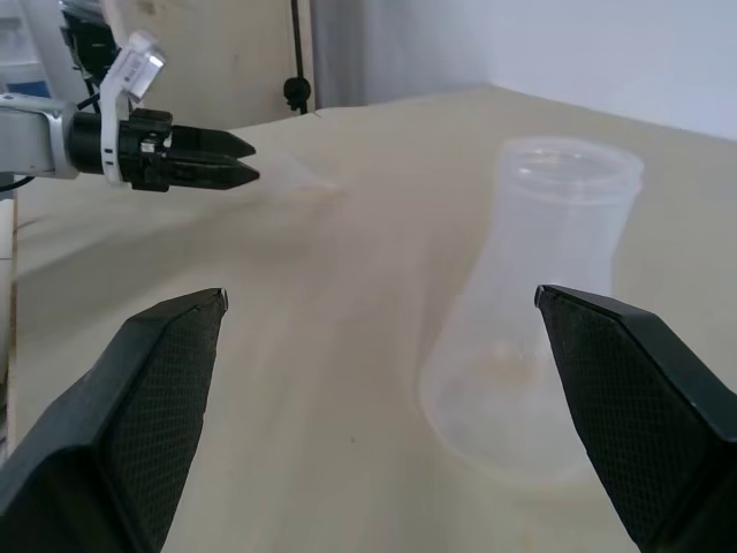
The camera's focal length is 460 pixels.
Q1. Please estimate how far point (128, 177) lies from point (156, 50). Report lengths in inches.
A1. 3.6

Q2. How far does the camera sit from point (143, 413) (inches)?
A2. 2.5

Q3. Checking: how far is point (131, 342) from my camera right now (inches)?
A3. 2.7

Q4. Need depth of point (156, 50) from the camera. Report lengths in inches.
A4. 12.1

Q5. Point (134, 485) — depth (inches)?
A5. 2.4

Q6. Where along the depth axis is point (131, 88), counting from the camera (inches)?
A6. 12.1

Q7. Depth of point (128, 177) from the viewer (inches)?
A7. 12.9

